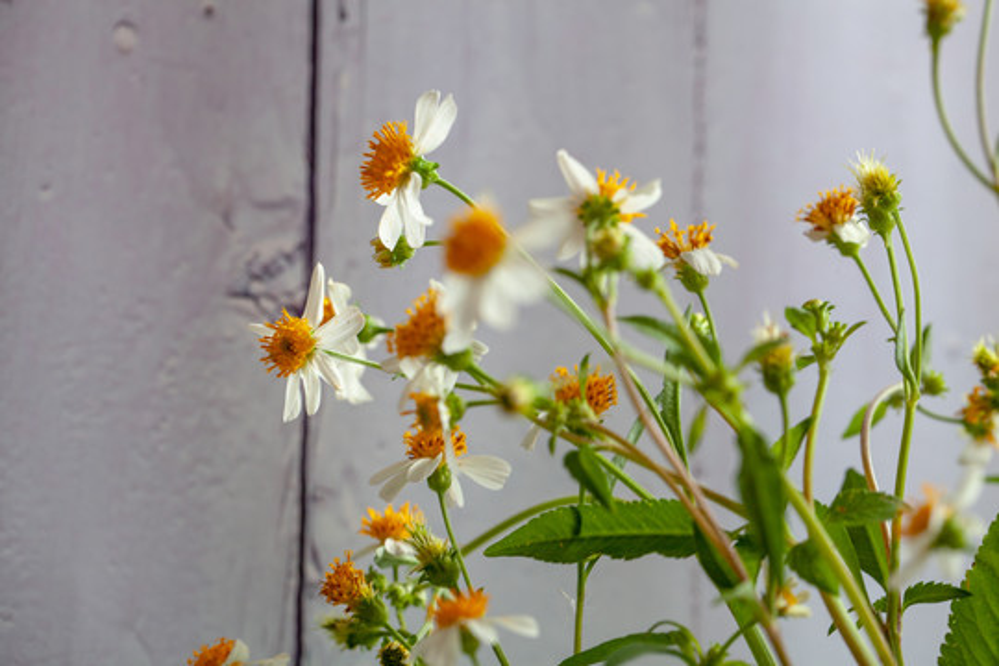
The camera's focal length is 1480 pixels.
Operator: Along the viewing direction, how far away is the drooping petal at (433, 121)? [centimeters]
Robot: 24.0 cm
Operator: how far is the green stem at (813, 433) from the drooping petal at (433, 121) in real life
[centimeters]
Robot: 7.8 cm
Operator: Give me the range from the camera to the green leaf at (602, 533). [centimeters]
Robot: 22.4 cm
